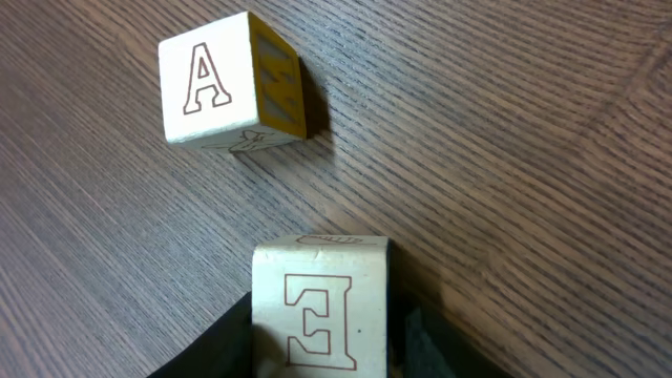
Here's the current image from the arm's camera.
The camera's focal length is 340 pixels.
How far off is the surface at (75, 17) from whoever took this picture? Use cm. 15.4cm.
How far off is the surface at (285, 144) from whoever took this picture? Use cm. 11.5cm.
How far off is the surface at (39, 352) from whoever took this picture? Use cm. 15.5cm.
